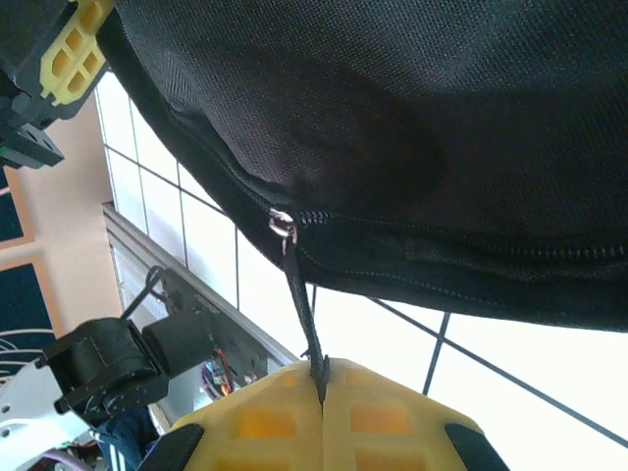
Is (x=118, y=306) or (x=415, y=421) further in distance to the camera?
(x=118, y=306)

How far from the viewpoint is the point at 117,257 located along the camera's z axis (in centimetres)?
63.4

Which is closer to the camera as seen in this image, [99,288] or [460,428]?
[460,428]

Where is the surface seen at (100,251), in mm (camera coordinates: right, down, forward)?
(-354, 20, 639)

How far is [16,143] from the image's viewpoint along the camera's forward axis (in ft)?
0.534

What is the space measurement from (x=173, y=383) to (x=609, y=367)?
23.24 inches

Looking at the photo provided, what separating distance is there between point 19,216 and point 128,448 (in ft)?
1.431

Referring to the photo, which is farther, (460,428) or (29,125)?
(29,125)

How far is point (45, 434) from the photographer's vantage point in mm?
310

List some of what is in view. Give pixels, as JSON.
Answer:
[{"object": "thin pull cord", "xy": [302, 309]}, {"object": "metal slider", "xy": [283, 228]}]

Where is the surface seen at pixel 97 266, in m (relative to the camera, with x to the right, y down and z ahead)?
(-0.362, 0.045, 0.645)

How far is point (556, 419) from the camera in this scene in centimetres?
18.7

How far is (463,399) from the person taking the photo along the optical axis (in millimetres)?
223

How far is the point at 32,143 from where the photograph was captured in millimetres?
171

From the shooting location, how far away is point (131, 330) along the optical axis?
387 millimetres

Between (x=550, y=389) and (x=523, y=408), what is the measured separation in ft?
0.070

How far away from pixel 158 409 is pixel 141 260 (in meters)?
0.318

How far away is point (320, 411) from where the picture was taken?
67 millimetres
